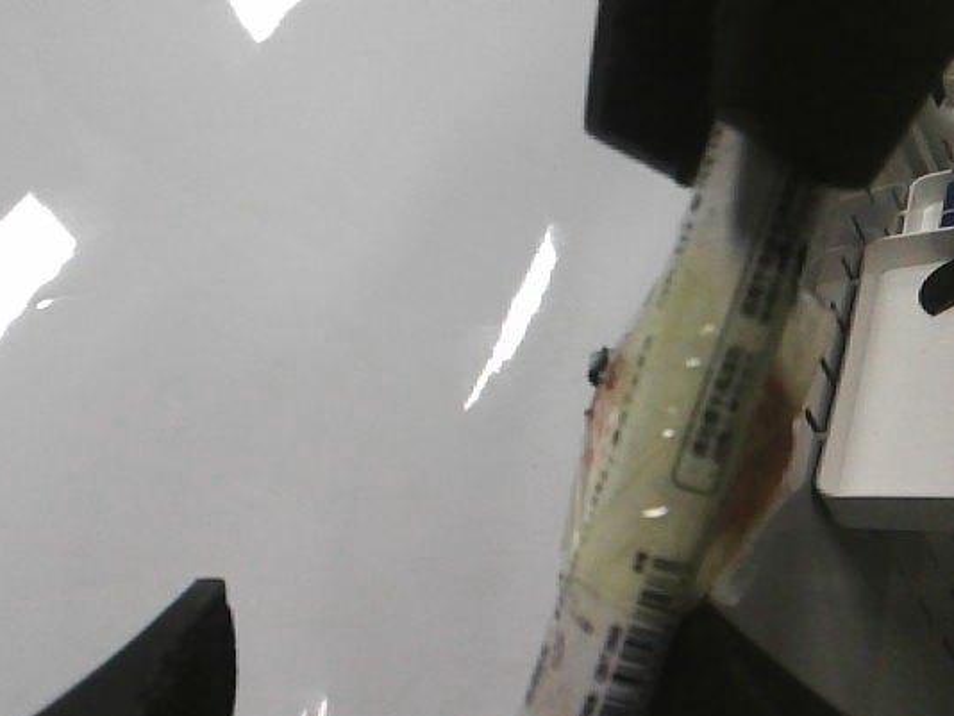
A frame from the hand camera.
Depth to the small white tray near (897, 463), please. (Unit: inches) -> about 17 inches
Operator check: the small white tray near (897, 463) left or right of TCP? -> right
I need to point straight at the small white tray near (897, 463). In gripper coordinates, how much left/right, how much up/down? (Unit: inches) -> right by 9 inches, then down by 5 inches
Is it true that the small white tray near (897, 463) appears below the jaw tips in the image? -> no
